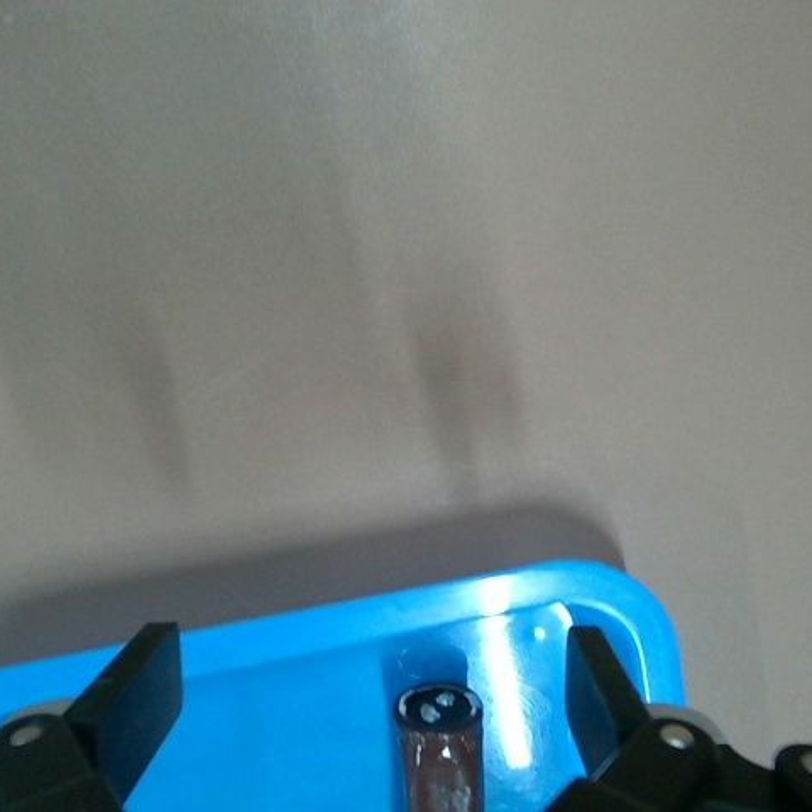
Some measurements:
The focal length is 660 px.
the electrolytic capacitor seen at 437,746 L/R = right
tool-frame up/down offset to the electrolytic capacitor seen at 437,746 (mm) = down: 44
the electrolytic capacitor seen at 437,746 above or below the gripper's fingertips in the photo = below
